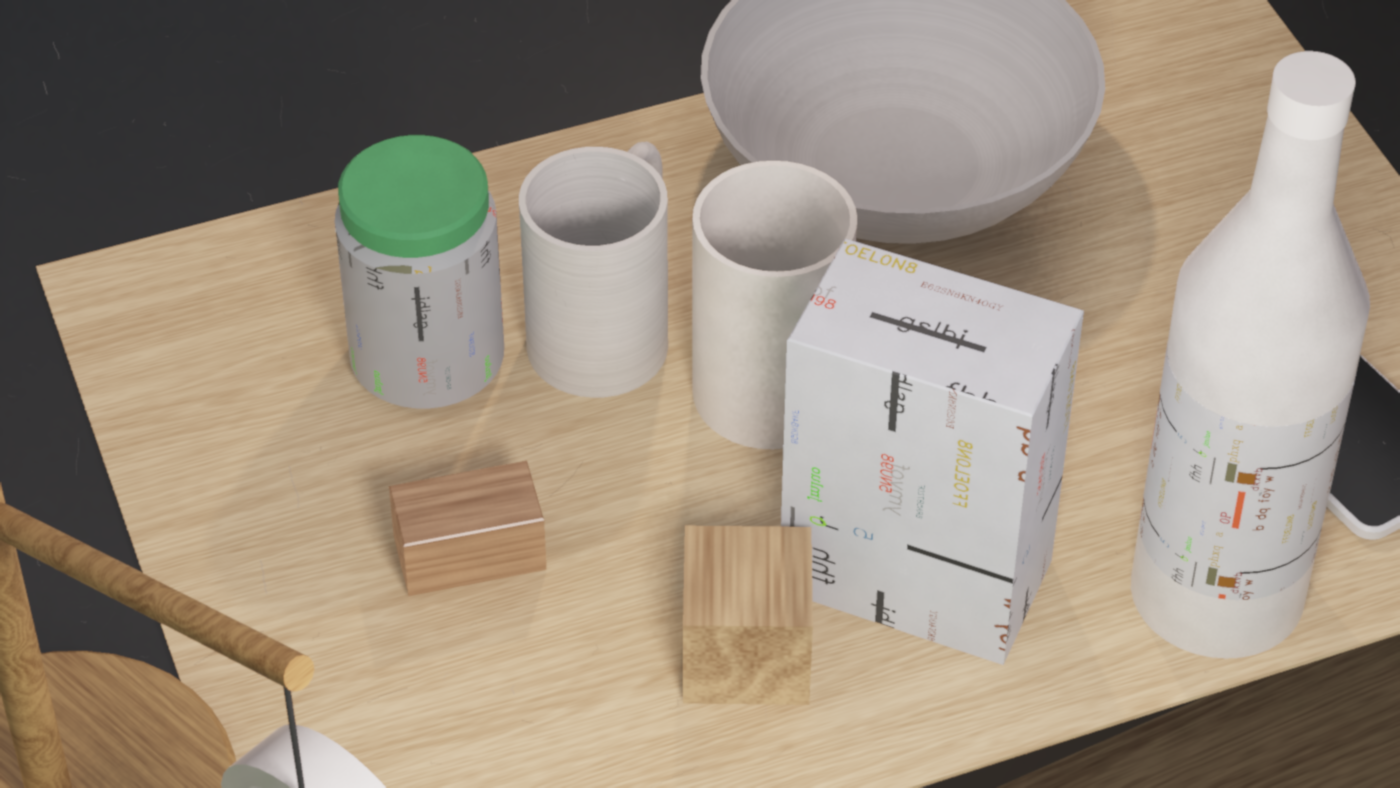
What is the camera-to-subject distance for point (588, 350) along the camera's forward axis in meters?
1.50

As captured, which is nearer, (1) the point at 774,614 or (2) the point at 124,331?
(1) the point at 774,614

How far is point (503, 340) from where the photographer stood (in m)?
1.53

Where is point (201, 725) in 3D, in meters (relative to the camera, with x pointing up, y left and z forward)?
(-0.138, 0.208, 1.380)

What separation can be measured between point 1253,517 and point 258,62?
59.8 centimetres

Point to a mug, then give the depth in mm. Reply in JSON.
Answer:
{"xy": [596, 290], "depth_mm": 1471}

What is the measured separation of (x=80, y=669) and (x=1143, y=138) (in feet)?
1.94

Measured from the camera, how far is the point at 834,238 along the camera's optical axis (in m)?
1.48

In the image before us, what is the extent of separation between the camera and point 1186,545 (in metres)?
1.38

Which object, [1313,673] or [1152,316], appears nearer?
[1152,316]

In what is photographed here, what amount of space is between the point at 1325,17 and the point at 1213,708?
658 millimetres

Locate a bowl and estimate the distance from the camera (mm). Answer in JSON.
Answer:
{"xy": [909, 102], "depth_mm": 1650}

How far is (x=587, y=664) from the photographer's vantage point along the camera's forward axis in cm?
141.9

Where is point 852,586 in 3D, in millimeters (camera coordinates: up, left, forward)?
(-83, -66, 1423)

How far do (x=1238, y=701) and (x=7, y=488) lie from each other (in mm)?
1013

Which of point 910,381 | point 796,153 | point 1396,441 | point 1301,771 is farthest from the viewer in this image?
point 1301,771

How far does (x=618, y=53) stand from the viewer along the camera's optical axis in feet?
5.53

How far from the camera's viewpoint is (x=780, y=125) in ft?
5.34

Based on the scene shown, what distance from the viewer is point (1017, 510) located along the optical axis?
1343 millimetres
